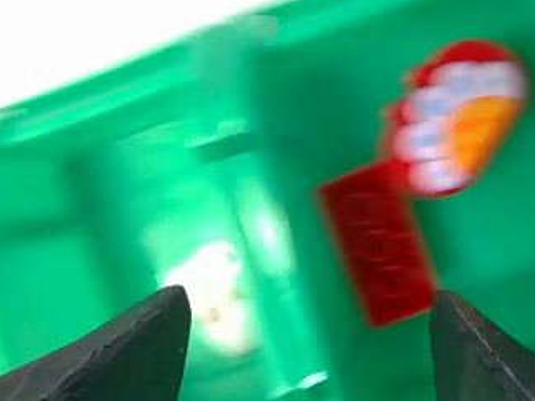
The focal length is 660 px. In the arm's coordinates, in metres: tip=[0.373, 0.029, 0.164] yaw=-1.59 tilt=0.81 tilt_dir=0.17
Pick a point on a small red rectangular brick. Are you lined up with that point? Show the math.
Small red rectangular brick: pixel (379, 245)
Where the gripper would land if lowered vertically: (375, 245)
Gap right in the picture ≈ 0.002 m
Gap up in the picture ≈ 0.000 m
Picture right, in the arm's axes = (cos(yaw), sin(yaw)) = (cos(-1.59), sin(-1.59)) = (-0.019, -1.000)
Picture up, in the arm's axes = (-sin(yaw), cos(yaw)) = (1.000, -0.019)
Move = gap right * picture right + gap up * picture up = 0.002 * (-0.019, -1.000) + 0.000 * (1.000, -0.019) = (0.000, -0.002) m
Goal = tip + move = (0.373, 0.029) + (0.000, -0.002) = (0.373, 0.027) m
Length of the move = sqrt(0.000^2 + (-0.002)^2) = 0.002 m
Lined up (within 0.02 m)? 0.002 < 0.02, so yes
